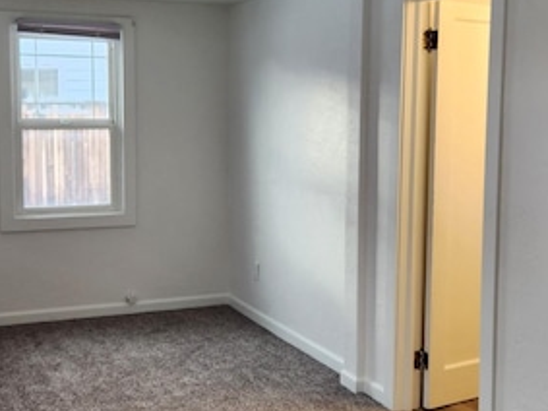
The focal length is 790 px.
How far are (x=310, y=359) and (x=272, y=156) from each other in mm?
1315

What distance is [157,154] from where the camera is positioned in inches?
217

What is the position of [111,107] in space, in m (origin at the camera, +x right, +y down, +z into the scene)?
(-1.13, -0.68, 5.41)

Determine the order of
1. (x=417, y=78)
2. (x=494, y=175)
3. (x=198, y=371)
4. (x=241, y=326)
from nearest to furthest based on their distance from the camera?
(x=494, y=175)
(x=417, y=78)
(x=198, y=371)
(x=241, y=326)

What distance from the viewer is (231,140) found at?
567cm

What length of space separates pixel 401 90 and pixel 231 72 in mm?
2202

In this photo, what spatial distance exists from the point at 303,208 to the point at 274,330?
887mm

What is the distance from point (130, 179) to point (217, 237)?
0.79 m

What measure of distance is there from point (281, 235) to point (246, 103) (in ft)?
3.24

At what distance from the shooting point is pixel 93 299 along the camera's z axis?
17.9 ft

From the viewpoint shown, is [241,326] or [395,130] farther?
[241,326]

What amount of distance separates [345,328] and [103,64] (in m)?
2.48

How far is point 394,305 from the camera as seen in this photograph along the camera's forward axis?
3795 mm

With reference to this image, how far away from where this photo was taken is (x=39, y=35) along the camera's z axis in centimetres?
510

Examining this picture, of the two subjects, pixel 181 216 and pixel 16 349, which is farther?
pixel 181 216

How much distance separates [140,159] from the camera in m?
5.47

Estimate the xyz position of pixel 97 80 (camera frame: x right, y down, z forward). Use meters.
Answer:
(-1.21, -0.86, 5.34)

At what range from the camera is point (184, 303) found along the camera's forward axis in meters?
5.71

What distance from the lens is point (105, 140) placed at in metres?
5.42

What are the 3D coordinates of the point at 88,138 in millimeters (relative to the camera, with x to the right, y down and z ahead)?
(-1275, -460, 5361)

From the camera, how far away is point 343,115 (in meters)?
4.22

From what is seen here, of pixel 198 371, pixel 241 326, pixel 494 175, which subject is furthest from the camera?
pixel 241 326

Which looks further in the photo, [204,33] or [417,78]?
[204,33]
